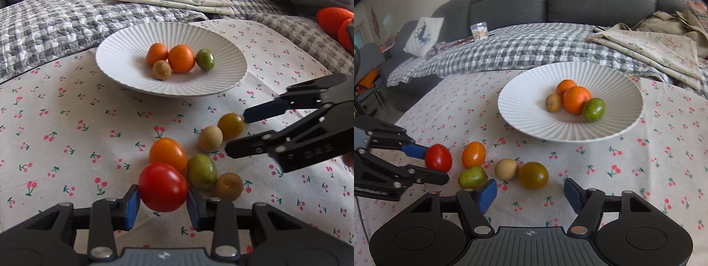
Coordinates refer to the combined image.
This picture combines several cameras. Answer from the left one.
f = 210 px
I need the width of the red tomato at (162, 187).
The red tomato at (162, 187) has a width of 33 millimeters.
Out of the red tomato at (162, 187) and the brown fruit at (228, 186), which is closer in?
Comparing the red tomato at (162, 187) and the brown fruit at (228, 186), the smaller distance from the camera belongs to the red tomato.
